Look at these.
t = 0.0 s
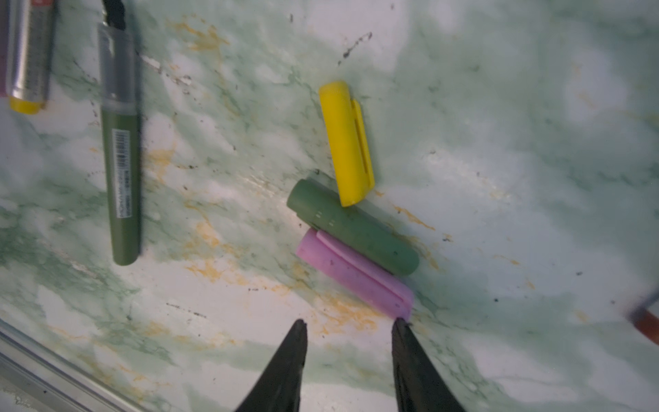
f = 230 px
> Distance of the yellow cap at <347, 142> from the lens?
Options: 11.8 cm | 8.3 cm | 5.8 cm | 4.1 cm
8.3 cm
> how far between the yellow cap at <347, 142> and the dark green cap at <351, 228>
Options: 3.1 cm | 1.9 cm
3.1 cm
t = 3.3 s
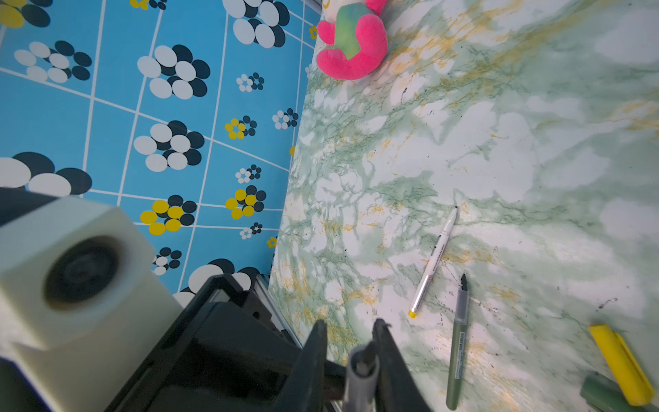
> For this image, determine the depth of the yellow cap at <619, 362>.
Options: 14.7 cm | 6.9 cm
14.7 cm
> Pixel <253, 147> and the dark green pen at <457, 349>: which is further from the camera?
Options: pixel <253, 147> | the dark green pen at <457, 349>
pixel <253, 147>
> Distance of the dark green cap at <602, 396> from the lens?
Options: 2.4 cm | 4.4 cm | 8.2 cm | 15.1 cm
15.1 cm
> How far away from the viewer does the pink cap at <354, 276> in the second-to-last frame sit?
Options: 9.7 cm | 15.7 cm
9.7 cm
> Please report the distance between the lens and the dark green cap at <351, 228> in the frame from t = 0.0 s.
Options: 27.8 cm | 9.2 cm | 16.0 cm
9.2 cm
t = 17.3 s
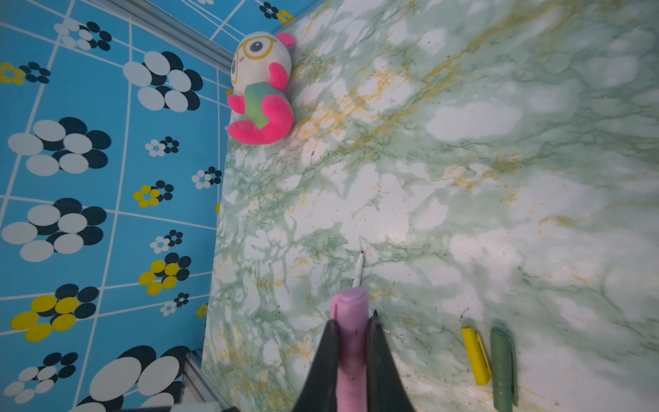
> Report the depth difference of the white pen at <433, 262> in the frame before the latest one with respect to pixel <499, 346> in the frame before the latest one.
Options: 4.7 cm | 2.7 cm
4.7 cm
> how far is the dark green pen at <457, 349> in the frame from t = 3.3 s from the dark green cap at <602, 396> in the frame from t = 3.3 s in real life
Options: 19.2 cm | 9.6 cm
9.6 cm
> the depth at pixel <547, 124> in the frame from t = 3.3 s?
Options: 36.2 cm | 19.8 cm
19.8 cm
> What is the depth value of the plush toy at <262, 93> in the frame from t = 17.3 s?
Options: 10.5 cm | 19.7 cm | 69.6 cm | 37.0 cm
37.0 cm
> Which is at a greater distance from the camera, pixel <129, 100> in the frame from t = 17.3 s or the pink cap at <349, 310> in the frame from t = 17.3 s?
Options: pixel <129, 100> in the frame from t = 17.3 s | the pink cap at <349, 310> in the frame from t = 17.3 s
pixel <129, 100> in the frame from t = 17.3 s
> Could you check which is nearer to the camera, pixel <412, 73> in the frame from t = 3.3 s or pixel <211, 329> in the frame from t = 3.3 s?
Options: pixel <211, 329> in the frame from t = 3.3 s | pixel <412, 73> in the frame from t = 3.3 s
pixel <211, 329> in the frame from t = 3.3 s
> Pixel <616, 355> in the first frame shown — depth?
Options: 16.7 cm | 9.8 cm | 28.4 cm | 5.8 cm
9.8 cm
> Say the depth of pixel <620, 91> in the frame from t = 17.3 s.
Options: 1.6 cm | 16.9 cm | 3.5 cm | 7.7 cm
16.9 cm
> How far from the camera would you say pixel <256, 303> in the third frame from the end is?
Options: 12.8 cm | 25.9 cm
12.8 cm
